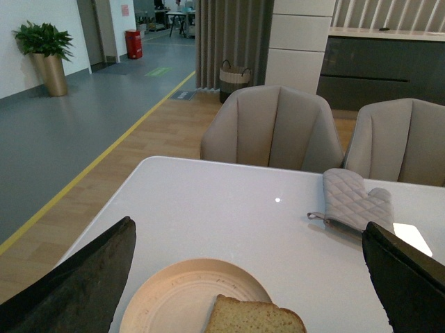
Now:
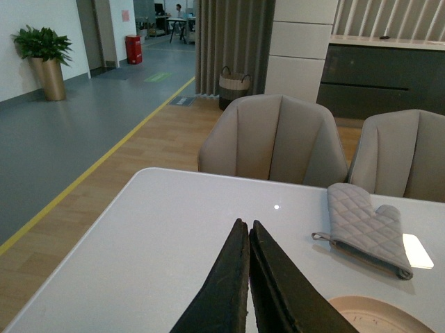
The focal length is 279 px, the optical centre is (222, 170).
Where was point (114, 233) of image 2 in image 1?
[123, 215]
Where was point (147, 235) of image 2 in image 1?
[154, 217]
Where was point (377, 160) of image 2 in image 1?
[371, 147]
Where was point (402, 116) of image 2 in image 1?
[396, 104]
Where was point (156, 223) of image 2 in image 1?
[162, 206]
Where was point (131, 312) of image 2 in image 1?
[142, 282]
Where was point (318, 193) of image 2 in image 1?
[315, 178]
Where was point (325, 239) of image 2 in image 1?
[319, 218]
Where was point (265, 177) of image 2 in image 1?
[265, 164]
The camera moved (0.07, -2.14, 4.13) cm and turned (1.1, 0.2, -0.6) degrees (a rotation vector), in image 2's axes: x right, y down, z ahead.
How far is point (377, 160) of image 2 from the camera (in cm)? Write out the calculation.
Same point in image 1: (371, 147)
Lens distortion: small
Without the rotation = (371, 147) rotated by (-1.1, -0.2, 0.6) degrees = (370, 154)
Disparity in x = 370 − 377 = -7 px, too small to triangulate
Depth ≈ 82.7 cm
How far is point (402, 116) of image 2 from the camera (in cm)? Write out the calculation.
Same point in image 1: (396, 104)
Lens distortion: small
Without the rotation = (396, 104) rotated by (-1.1, -0.2, 0.6) degrees = (395, 112)
Disparity in x = 395 − 402 = -7 px, too small to triangulate
Depth ≈ 82.2 cm
